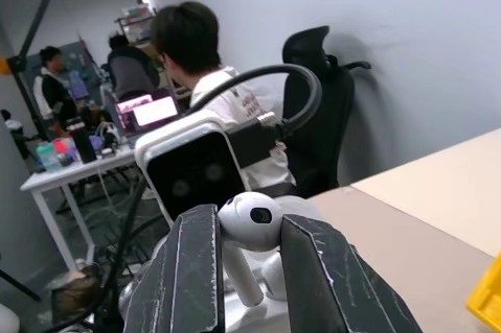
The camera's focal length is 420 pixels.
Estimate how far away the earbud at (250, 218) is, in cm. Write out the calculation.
Actual span ≈ 1.5 cm
Opposite edges: (250, 192), (250, 250)
Apparent span = 250 - 192 = 58 px
Depth = focal length · actual span / apparent span = 420 · 1.5 / 58 = 10.9 cm
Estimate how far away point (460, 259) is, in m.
0.475
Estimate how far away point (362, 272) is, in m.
0.070
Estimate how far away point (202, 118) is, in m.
0.198
